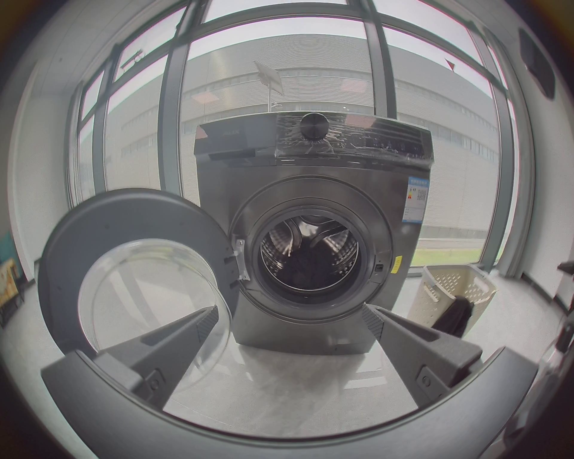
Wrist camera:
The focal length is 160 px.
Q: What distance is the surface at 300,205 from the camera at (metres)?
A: ~0.355 m
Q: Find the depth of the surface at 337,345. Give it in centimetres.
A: ~49.5 cm
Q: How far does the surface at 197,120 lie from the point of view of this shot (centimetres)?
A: ~90.8 cm
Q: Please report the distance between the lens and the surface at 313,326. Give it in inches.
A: ~18.4 in
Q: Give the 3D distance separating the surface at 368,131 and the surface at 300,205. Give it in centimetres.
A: ~22.2 cm
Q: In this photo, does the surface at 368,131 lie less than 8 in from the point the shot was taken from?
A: no
